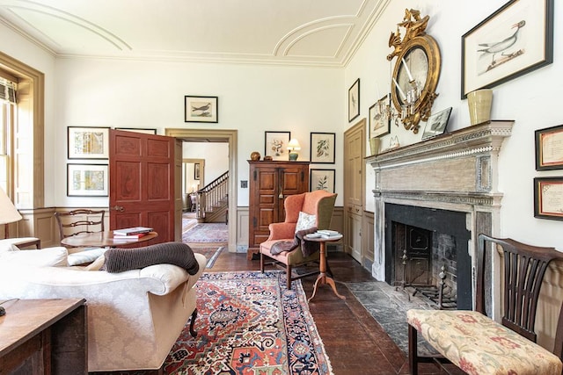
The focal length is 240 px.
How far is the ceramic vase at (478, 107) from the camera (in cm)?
164.0
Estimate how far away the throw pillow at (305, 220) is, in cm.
339.8
